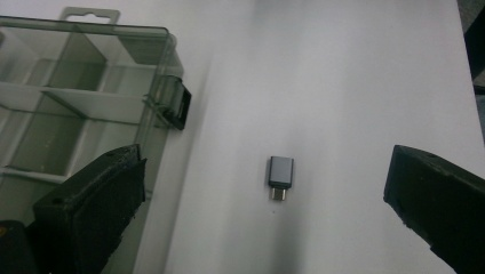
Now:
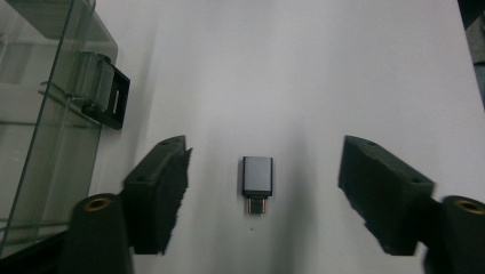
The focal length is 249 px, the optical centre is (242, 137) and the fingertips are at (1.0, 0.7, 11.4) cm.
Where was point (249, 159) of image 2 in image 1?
[275, 158]
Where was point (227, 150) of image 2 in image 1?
[258, 150]
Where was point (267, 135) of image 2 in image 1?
[290, 141]
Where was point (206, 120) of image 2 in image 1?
[244, 127]
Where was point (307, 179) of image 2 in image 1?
[320, 177]
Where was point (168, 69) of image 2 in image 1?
[219, 87]
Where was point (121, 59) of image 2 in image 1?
[186, 79]
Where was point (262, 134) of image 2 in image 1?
[287, 140]
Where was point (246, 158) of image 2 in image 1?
[273, 157]
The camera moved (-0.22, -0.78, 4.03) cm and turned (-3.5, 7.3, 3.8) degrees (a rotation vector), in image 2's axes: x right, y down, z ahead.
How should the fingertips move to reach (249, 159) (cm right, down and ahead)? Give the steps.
In image 1: (275, 158)
Lens distortion: small, but the point shifts too little to triangulate reliably
Depth ≈ 11.9 cm
Right of the camera = (x - centre x) * depth / focal length = (249 - 242) * 11.9 / 249 = 0.3 cm
Down from the camera = (y - centre y) * depth / focal length = (159 - 137) * 11.9 / 249 = 1.1 cm
From the fingertips = (right, down, depth) - fingertips = (0.3, 1.1, 11.9) - (1.0, 0.7, 11.4) = (-0.7, 0.4, 0.5) cm
Between the fingers? yes
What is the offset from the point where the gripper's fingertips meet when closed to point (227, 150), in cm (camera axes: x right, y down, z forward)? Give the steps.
In image 1: (258, 150)
Lens distortion: small
With the camera's turn undone = (258, 150) rotated by (3.5, -7.3, -3.8) degrees = (227, 135)
Parallax in y = 135 - 150 = -15 px
Pixels from centre = 135 - 137 = -2 px
Depth = (focal length * move down - pixels from centre * move ahead) / parallax = (249 * (-0.78) - (-2) * 4.03) / (-15) = (-194.22 - (-8.06)) / (-15) = -186.16 / (-15) = 12.4 cm
Right of the camera = (x - centre x) * depth / focal length = (227 - 242) * 12.4 / 249 = -0.7 cm
Down from the camera = (y - centre y) * depth / focal length = (150 - 137) * 12.4 / 249 = 0.6 cm
From the fingertips = (right, down, depth) - fingertips = (-0.7, 0.6, 12.4) - (1.0, 0.7, 11.4) = (-1.7, -0.1, 1.0) cm
Between the fingers? maybe
